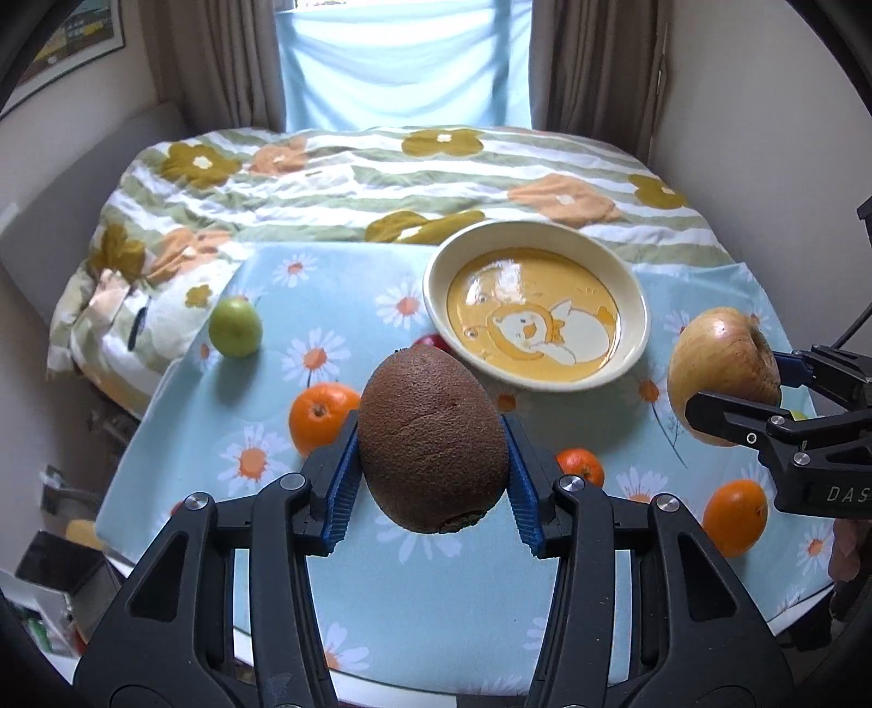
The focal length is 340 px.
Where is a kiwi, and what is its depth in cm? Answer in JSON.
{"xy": [434, 456], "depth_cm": 8.6}
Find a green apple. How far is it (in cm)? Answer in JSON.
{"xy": [234, 323], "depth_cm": 25.0}
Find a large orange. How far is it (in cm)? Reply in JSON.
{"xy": [319, 412], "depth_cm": 19.7}
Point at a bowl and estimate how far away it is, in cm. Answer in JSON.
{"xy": [485, 237], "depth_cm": 33.0}
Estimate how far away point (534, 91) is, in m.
1.103
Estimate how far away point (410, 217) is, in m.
0.718
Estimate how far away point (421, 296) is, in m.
0.315
